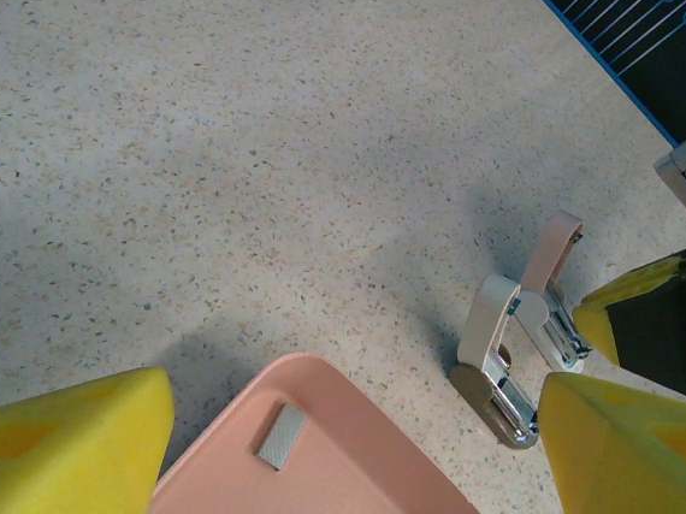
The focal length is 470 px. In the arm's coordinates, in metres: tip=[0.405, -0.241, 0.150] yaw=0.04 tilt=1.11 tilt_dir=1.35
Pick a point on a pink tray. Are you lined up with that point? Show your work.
Pink tray: pixel (352, 462)
Where the gripper would land if it went straight down: (210, 461)
Error right in the picture ≈ 0.066 m
Error up in the picture ≈ 0.002 m
Picture right, in the arm's axes = (cos(yaw), sin(yaw)) = (cos(0.04), sin(0.04)) = (0.999, 0.040)
Picture up, in the arm's axes = (-sin(yaw), cos(yaw)) = (-0.040, 0.999)
Move = error right × picture right + error up × picture up = 0.066 × (0.999, 0.040) + 0.002 × (-0.040, 0.999) = (0.066, 0.005) m
New position = tip + move = (0.405, -0.241) + (0.066, 0.005) = (0.471, -0.236) m
Distance to move = √(0.066² + 0.005²) = 0.066 m
Lined up (within 0.02 m)? 0.066 ≥ 0.02, so no
